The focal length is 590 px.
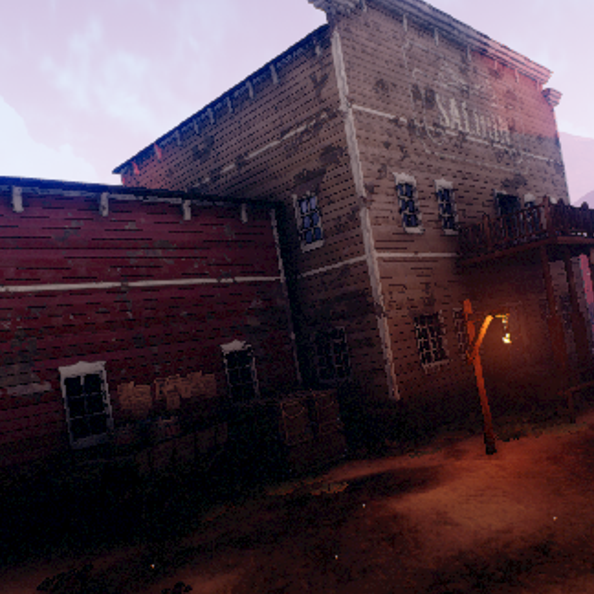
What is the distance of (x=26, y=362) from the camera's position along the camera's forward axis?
1211 centimetres

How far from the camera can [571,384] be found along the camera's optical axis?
15624 millimetres

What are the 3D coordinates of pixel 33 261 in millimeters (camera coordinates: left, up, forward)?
(5305, 708, 12574)

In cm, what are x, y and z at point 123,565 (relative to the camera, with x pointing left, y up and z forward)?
(274, -428, 943)

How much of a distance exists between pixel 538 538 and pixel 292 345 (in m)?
10.2

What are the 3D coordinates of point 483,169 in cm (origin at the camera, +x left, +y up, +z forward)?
(-647, 441, 2003)

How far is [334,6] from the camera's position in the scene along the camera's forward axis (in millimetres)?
15768

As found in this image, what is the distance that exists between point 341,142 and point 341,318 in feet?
15.4

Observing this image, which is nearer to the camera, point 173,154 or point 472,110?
point 472,110

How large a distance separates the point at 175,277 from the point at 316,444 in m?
5.29

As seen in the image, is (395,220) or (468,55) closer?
(395,220)

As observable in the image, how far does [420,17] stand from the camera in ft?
60.6

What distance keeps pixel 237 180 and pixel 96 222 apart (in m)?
6.40

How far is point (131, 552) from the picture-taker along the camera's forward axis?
32.9 ft

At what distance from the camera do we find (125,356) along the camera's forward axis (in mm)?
13448

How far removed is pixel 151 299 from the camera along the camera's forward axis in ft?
46.4

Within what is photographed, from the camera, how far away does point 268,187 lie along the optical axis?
17999 mm

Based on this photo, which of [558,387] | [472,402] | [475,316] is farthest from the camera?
[472,402]

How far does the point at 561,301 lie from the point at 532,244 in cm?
854

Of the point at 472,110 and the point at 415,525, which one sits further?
the point at 472,110

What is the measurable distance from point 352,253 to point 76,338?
706 cm

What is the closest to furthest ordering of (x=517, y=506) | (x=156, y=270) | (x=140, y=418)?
1. (x=517, y=506)
2. (x=140, y=418)
3. (x=156, y=270)

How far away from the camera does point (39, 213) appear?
42.1 feet
